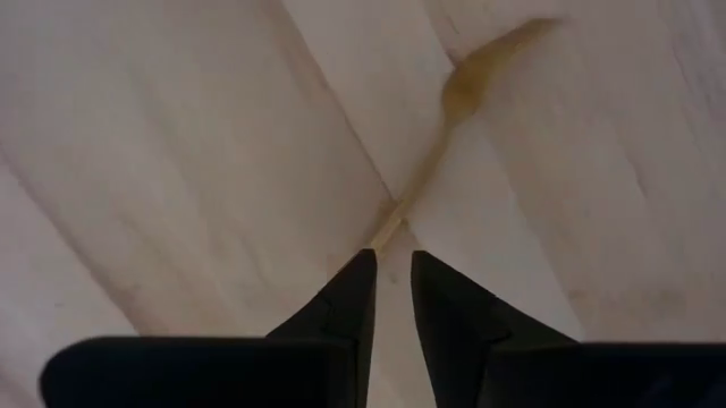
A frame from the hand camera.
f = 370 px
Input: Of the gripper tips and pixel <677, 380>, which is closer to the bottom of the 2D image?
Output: pixel <677, 380>
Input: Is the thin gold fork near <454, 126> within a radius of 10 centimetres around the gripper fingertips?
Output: yes
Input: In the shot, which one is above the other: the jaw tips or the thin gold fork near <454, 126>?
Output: the thin gold fork near <454, 126>
